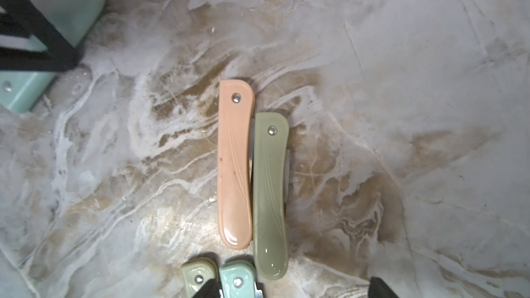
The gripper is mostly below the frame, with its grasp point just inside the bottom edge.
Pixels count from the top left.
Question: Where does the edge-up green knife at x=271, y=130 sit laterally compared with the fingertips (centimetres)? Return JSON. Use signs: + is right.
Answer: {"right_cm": -1.6}

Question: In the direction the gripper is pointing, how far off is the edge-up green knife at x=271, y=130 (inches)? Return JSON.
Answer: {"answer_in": 2.6}

